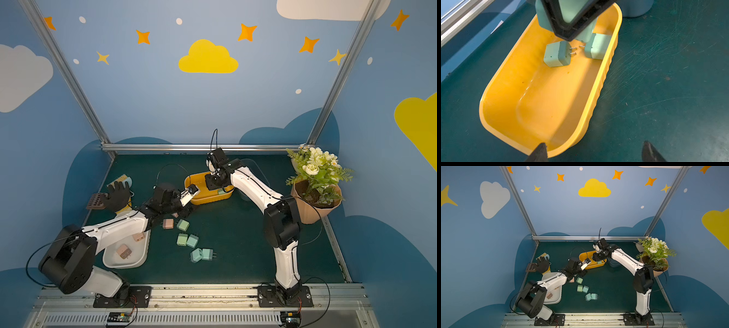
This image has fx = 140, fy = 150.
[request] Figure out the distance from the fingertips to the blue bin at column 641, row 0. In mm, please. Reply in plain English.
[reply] Approximately 228 mm.
